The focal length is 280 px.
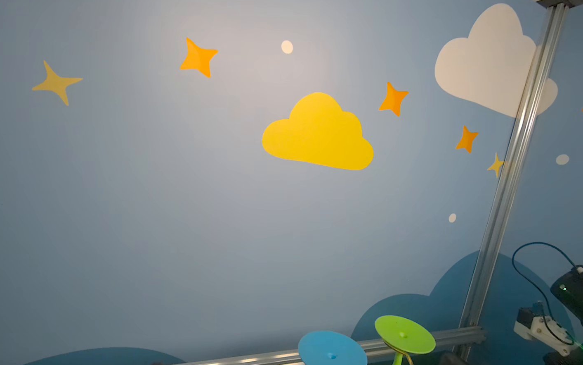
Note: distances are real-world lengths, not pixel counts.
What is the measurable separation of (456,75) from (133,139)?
2.279 feet

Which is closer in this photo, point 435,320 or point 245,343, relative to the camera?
point 245,343

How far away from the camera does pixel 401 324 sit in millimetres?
366

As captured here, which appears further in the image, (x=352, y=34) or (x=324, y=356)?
(x=352, y=34)

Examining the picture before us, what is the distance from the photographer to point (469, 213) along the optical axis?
0.761m

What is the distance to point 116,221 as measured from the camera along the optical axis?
0.481m

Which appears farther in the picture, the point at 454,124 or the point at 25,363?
the point at 454,124

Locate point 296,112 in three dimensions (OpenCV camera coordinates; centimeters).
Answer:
(1.1, -12.1, 55.1)

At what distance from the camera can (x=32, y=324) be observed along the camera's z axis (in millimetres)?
462

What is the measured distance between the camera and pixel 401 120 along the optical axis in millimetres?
635

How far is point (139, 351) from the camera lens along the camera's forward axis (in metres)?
0.522

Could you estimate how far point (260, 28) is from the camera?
508 millimetres

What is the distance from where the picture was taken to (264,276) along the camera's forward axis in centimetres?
58.4

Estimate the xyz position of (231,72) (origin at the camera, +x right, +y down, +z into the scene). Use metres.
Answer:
(-0.103, -0.173, 0.503)

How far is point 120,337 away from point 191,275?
0.539ft

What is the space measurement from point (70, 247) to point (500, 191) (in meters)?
1.015

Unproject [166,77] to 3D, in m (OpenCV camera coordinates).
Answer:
(-0.200, -0.155, 0.476)

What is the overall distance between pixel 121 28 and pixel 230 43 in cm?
15.8

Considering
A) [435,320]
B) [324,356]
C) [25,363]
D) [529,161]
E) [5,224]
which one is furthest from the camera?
[435,320]

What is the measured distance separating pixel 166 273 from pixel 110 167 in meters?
0.197

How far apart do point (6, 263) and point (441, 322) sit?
3.323ft

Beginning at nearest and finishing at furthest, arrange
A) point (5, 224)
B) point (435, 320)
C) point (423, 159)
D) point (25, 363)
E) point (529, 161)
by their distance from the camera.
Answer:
point (5, 224), point (25, 363), point (423, 159), point (529, 161), point (435, 320)

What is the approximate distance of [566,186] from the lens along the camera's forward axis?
0.661 m
